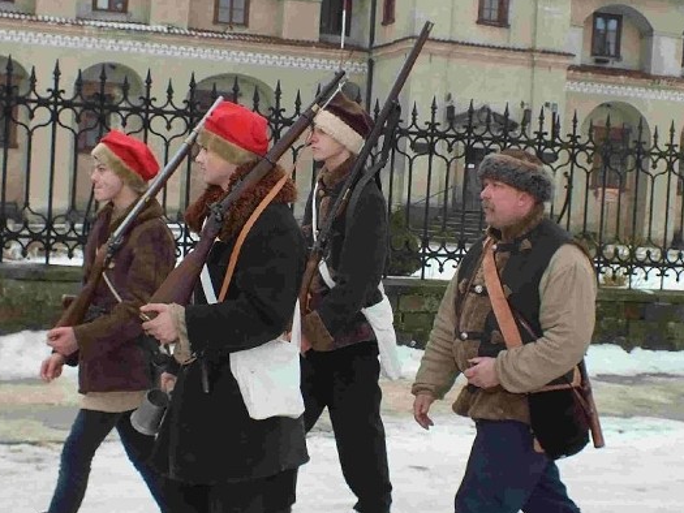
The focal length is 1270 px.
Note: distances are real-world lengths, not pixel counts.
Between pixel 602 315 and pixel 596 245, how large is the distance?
1754 millimetres

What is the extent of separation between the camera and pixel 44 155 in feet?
96.9

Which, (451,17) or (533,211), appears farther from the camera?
(451,17)

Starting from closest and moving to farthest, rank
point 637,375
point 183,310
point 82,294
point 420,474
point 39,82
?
point 183,310 → point 82,294 → point 420,474 → point 637,375 → point 39,82

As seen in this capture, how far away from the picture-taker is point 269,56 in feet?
116

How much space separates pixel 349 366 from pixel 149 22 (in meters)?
30.9

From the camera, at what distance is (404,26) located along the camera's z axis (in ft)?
113

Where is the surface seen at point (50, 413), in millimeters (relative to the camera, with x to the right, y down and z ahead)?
(-1960, 1054, 8530)

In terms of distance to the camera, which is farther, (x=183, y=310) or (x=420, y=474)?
(x=420, y=474)

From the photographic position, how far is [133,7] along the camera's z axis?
35138 mm

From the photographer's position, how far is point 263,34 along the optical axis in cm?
3615

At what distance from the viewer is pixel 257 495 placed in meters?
4.29

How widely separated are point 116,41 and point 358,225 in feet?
98.3

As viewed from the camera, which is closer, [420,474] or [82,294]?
[82,294]

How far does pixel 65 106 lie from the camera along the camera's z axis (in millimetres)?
10479

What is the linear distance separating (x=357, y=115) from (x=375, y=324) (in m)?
0.92

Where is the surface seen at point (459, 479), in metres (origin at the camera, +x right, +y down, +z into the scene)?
(0.66, 1.26, 7.16)

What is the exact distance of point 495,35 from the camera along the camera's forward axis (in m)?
34.9

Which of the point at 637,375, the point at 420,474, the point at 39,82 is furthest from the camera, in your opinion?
the point at 39,82

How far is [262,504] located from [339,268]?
1.30 m

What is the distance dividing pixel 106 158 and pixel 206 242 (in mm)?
1075

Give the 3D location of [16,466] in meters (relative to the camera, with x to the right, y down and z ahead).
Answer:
(-1.78, 1.15, 6.95)

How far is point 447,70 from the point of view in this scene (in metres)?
34.1
